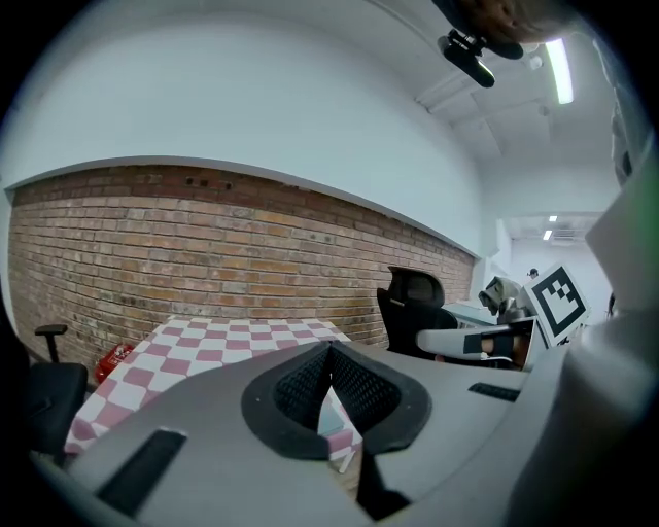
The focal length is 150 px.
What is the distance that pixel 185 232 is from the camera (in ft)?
1.750

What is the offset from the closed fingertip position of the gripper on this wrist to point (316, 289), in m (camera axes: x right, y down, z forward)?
(-0.075, 0.084, 0.715)

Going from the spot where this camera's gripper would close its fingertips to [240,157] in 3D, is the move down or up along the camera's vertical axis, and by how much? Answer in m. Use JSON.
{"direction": "up", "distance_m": 0.477}

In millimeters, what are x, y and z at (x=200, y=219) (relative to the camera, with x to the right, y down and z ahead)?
(-568, -197, 558)

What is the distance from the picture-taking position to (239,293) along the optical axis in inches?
25.81

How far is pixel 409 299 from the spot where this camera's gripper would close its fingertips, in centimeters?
66.3

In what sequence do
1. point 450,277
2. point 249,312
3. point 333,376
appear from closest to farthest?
point 333,376 < point 249,312 < point 450,277

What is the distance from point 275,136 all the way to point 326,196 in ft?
1.272

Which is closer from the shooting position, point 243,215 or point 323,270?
point 243,215

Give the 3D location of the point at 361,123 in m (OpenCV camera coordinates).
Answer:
(0.198, -0.852, 0.734)

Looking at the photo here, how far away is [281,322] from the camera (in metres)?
0.719

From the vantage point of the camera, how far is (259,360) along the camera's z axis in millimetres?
73

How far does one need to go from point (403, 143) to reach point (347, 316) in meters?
1.270

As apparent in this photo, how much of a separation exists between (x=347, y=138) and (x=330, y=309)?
37.64 inches

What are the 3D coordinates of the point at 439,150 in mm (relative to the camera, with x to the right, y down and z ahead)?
(1079, -1116, 1133)

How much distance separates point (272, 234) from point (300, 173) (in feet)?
0.999

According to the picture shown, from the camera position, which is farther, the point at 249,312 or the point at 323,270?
the point at 323,270

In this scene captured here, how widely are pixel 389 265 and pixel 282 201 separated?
801 millimetres

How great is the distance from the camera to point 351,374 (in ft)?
0.251

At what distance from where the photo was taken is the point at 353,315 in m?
0.943

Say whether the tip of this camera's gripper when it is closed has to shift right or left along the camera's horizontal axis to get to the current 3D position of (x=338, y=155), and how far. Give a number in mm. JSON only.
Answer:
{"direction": "right", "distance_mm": 38}

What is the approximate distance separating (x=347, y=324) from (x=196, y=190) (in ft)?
3.537

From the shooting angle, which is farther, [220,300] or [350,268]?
[350,268]

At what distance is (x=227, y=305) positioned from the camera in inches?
24.89

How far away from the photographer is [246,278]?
668 mm

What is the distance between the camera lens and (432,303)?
0.568 m

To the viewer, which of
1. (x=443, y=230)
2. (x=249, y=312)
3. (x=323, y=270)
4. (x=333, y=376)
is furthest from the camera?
(x=443, y=230)
